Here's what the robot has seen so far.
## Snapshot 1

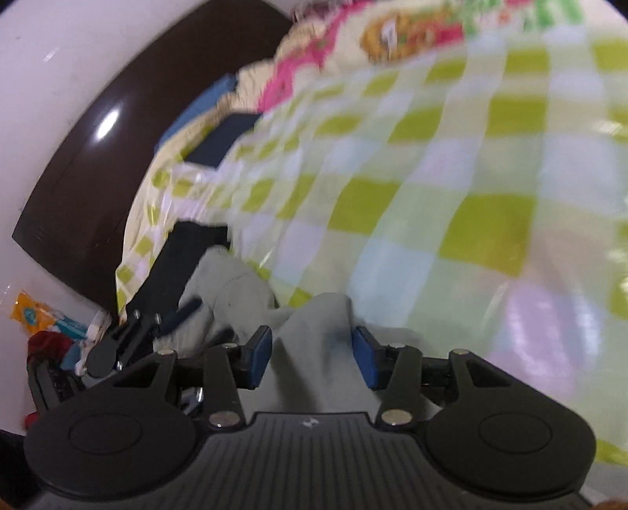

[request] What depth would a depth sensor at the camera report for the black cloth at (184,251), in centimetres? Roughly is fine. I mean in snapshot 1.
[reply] 43 centimeters
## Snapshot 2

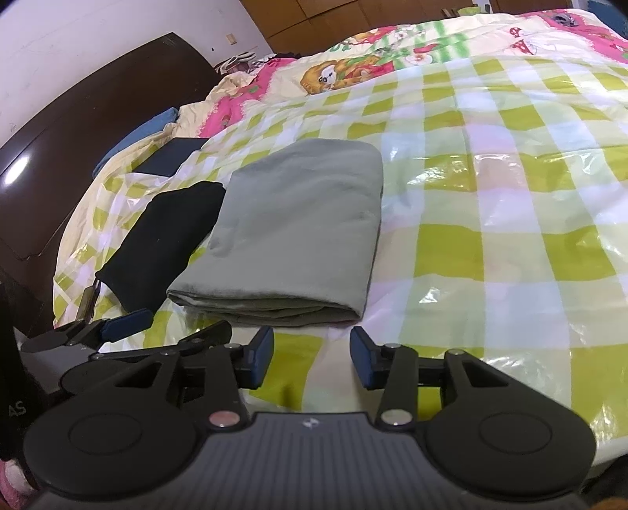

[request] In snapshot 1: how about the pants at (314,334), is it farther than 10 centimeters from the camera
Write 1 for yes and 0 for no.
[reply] 1
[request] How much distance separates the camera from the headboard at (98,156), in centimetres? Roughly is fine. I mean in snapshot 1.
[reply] 83 centimeters
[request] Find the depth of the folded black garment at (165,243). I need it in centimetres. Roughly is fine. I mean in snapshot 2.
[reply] 39 centimeters
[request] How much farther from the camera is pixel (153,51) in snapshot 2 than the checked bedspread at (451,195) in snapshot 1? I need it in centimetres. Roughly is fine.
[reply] 84 centimeters
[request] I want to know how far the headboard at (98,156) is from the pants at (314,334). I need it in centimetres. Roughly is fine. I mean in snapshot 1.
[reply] 113 centimeters
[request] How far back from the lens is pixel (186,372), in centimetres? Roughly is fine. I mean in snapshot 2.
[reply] 8 centimeters
